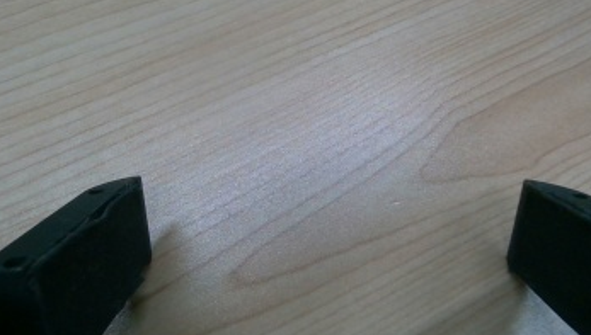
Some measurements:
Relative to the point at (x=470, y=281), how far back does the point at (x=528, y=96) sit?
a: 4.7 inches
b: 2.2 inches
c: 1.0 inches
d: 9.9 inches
c

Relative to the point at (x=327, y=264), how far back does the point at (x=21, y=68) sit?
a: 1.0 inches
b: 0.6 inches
a

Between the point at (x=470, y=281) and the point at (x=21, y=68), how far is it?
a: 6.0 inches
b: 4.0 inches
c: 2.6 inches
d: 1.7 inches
a

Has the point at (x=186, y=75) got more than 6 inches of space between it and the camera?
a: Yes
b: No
b

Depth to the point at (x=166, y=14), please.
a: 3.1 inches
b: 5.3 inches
b

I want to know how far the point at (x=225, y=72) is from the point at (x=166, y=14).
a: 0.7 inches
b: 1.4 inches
b

